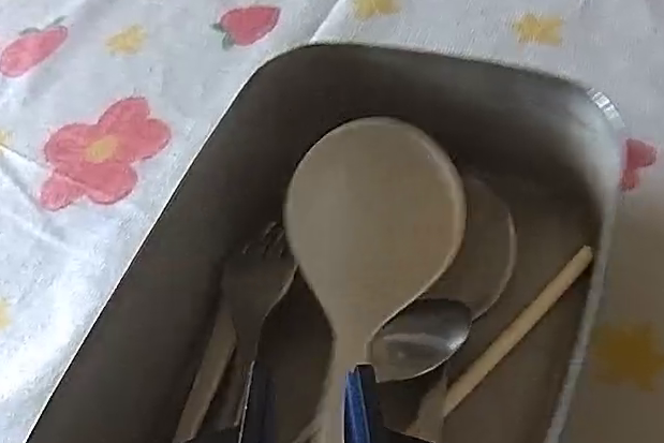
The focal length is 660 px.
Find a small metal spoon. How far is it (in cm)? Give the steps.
Pixel: (425, 333)
Endpoints: (402, 311), (439, 366)
Size in pixels = sqrt((439 - 402)^2 + (366 - 311)^2) = 66 px
Physical size ≈ 2.1 cm
Distance = focal length * physical size / size in pixels = 660 * 2.1 / 66 = 21.0 cm
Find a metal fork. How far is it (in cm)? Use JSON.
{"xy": [255, 268], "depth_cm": 22.2}
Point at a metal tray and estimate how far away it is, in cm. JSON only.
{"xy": [593, 188], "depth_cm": 19.9}
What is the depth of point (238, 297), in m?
0.215
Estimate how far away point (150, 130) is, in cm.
29.7
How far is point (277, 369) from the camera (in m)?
0.208
